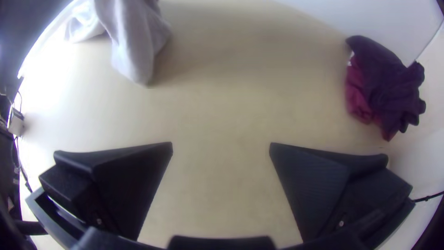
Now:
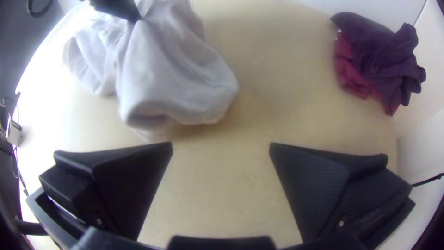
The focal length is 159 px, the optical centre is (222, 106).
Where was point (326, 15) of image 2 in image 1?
[341, 34]
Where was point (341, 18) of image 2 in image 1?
[355, 42]
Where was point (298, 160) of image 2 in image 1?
on the gripper
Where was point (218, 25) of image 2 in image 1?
[241, 37]
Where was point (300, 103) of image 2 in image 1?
[312, 125]
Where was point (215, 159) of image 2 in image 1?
[237, 173]
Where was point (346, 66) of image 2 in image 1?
[356, 94]
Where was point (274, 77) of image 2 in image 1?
[293, 99]
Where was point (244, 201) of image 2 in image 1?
[259, 209]
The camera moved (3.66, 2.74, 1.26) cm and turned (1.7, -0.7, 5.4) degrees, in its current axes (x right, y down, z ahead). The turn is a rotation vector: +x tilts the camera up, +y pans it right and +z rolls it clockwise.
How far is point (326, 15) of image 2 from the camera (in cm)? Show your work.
Same point in image 1: (341, 34)
Lens distortion: too large to triangulate
Estimated depth ≈ 32.8 cm
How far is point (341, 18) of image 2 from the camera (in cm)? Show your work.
Same point in image 1: (355, 42)
Lens distortion: too large to triangulate
Estimated depth ≈ 25.6 cm
